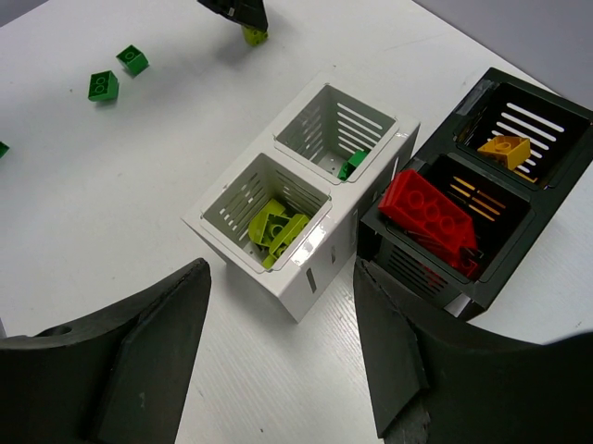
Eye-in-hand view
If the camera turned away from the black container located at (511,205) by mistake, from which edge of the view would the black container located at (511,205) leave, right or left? right
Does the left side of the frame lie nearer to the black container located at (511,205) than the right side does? no
